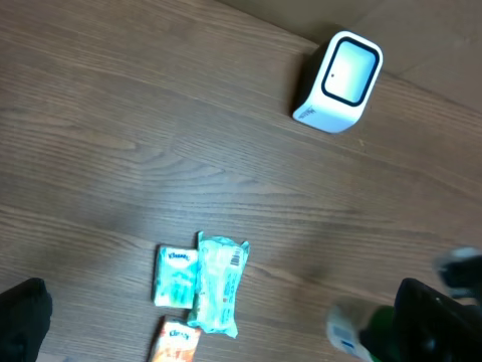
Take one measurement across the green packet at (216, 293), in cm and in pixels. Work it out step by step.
Actual span ≈ 12.4 cm
Opposite edges: (211, 332), (224, 237)
Apparent span = sqrt((224 - 211)^2 + (332 - 237)^2) = 96 px
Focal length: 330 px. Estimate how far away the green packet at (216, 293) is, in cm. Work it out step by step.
Distance = focal length * actual span / apparent span = 330 * 12.4 / 96 = 42.6 cm
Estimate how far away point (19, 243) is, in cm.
40.1
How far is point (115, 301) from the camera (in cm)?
42.3
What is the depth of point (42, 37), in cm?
43.1
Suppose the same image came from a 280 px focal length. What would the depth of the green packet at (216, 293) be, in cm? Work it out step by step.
Distance = focal length * actual span / apparent span = 280 * 12.4 / 96 = 36.2 cm
